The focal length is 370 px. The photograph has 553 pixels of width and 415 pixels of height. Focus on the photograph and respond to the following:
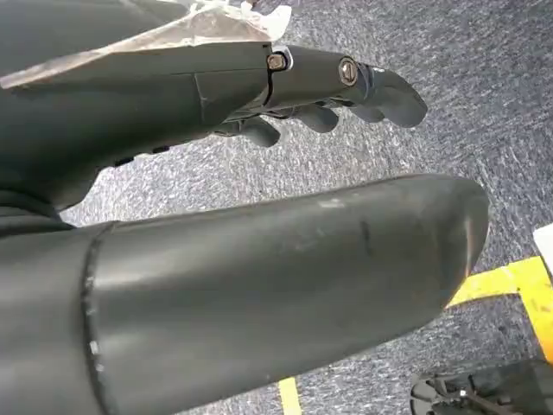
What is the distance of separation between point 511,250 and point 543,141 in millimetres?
175

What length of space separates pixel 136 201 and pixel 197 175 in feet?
0.907

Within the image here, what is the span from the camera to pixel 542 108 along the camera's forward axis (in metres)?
0.535

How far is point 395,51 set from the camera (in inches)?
28.21

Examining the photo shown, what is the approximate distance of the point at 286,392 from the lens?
756mm

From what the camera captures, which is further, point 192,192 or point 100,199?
point 100,199

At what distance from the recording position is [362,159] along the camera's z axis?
72.3cm

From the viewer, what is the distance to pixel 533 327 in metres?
0.496

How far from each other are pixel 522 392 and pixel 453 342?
11.6cm

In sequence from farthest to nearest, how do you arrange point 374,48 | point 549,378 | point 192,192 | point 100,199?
point 100,199, point 192,192, point 374,48, point 549,378

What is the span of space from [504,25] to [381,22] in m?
0.242

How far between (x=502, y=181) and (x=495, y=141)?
7.0 centimetres

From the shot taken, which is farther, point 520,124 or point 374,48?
point 374,48

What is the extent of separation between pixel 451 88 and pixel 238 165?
0.528 m

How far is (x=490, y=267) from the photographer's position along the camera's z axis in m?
0.548

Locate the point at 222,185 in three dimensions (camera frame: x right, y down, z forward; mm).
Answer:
(-136, -57, 976)

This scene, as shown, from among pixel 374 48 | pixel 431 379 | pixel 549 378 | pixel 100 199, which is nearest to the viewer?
pixel 549 378

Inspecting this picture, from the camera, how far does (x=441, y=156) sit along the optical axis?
0.623 m

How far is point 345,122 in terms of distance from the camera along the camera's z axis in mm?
764

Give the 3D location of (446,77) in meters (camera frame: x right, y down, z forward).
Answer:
(0.308, -0.236, 0.642)

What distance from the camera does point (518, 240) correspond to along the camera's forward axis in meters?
0.527

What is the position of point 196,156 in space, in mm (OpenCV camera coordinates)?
(-221, -144, 1070)

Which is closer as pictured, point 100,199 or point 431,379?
point 431,379
